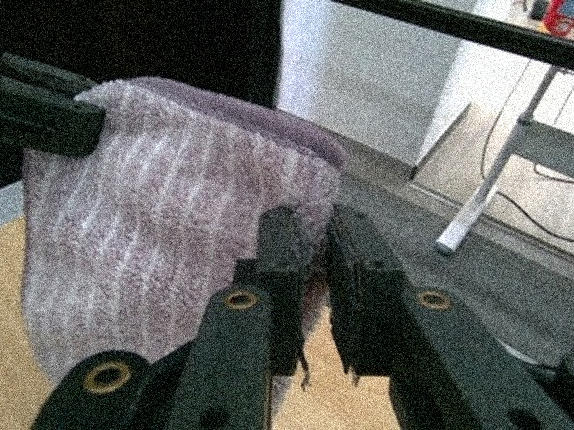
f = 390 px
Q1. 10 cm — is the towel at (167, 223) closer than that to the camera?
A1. no

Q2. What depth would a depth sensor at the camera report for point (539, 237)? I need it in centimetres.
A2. 151.6

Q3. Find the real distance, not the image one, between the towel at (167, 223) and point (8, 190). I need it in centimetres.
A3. 140.4

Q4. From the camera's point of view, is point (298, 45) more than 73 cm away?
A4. yes

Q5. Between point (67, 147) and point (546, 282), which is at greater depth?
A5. point (546, 282)

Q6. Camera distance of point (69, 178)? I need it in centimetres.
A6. 16.7

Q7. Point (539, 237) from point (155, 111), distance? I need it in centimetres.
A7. 170.9

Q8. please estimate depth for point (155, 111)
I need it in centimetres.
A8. 15.1

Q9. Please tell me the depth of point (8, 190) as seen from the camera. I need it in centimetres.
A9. 124.5

